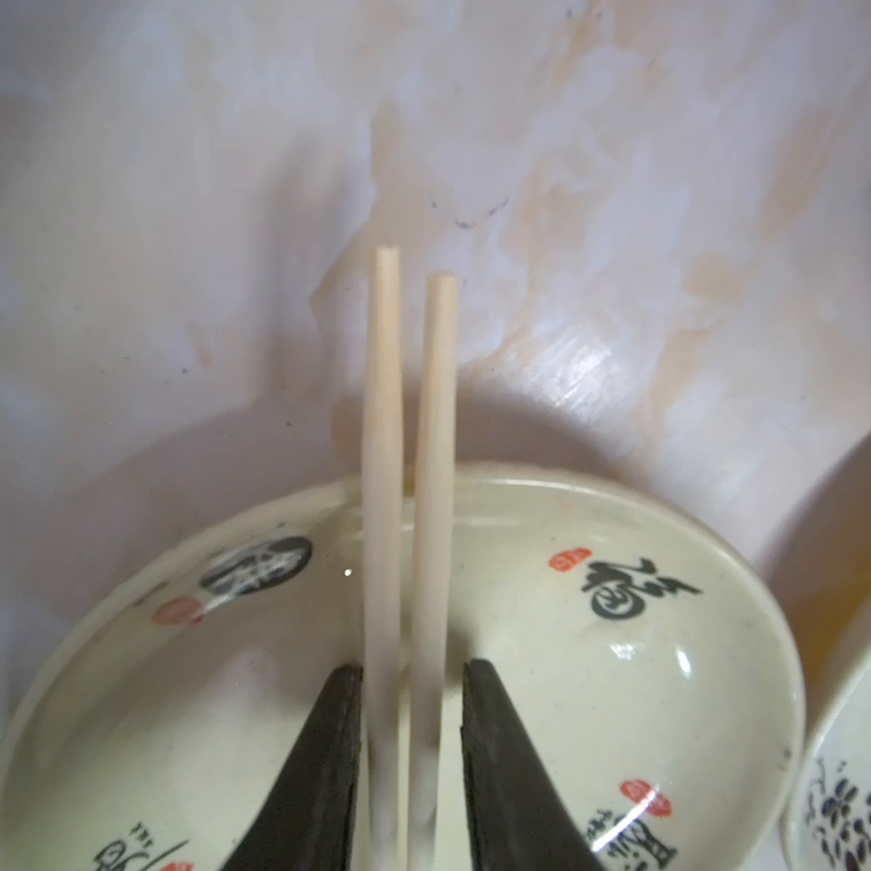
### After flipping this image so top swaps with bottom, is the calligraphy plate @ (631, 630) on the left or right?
Right.

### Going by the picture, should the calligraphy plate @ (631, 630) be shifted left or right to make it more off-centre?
Right.

